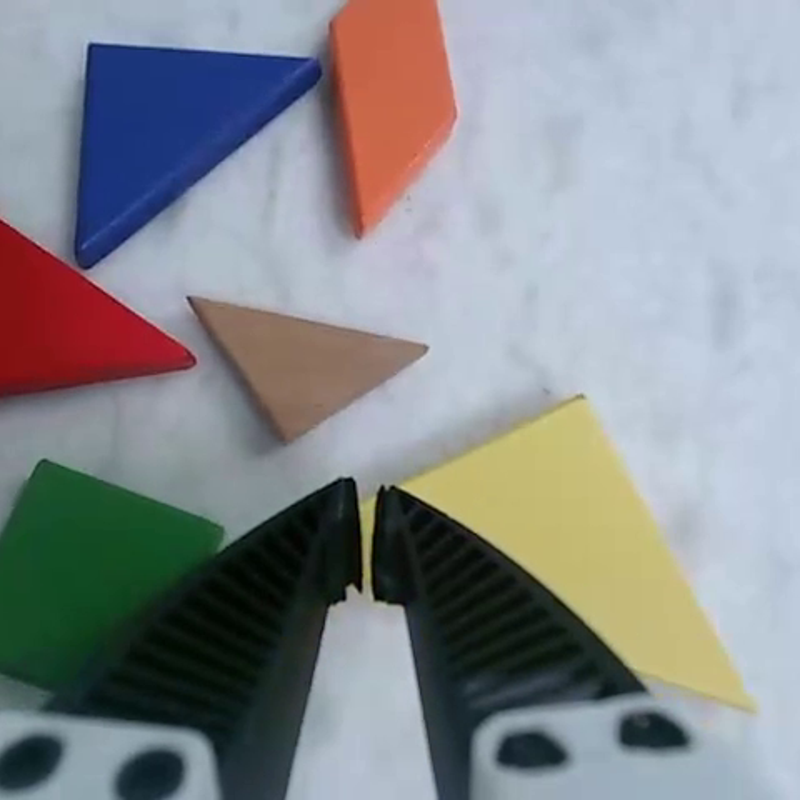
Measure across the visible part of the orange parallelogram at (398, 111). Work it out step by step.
Real size ≈ 2.6 cm
Endpoints: (337, 121), (455, 103)
Size in pixels = sqrt((455 - 337)^2 + (121 - 103)^2) = 119 px
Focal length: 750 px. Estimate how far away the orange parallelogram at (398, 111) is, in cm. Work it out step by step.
Depth = focal length * real size / size in pixels = 750 * 2.6 / 119 = 16.4 cm
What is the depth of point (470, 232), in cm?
16.4
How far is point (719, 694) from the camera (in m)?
0.147
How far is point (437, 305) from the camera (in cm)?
15.9
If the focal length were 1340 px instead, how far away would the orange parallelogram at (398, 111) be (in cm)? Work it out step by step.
Depth = focal length * real size / size in pixels = 1340 * 2.6 / 119 = 29.3 cm
